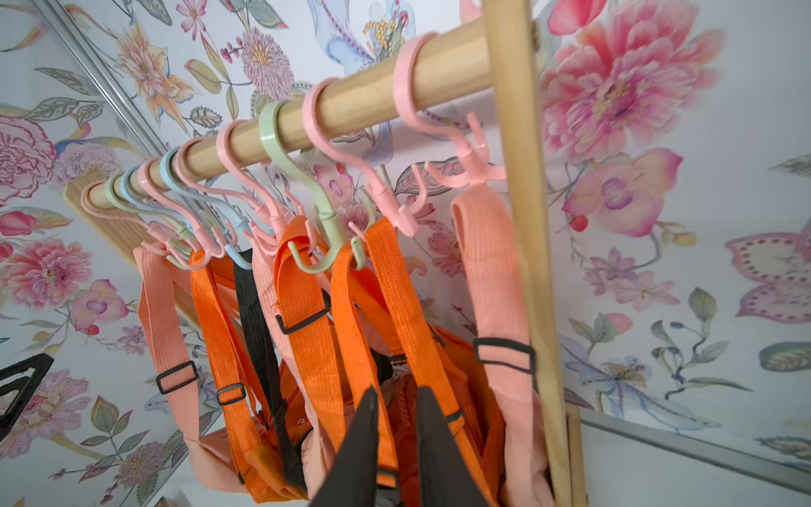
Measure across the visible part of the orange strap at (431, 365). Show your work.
True span ≈ 2.8 cm
Edges: (412, 373), (442, 361)
Span in the image = √((442 - 412)² + (373 - 361)²) = 32 px
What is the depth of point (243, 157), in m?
0.214
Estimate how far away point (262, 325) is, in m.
0.340
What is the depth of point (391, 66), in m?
0.148
